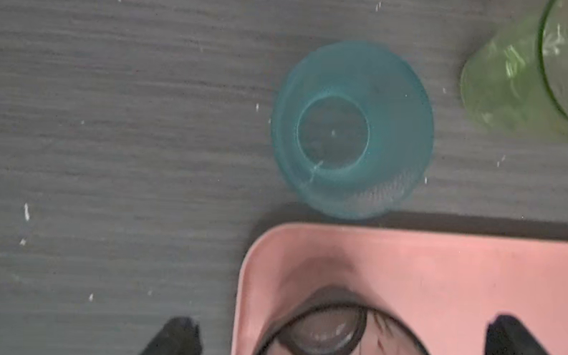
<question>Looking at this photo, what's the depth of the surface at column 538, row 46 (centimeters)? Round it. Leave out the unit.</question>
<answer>20</answer>
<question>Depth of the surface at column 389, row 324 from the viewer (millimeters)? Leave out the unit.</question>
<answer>212</answer>
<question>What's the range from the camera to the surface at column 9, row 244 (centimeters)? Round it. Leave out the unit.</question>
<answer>35</answer>
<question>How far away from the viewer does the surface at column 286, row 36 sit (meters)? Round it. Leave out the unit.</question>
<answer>0.34</answer>
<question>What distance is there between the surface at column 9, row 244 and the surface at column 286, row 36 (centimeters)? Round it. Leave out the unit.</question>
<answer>22</answer>
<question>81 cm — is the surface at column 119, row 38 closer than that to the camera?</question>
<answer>Yes</answer>
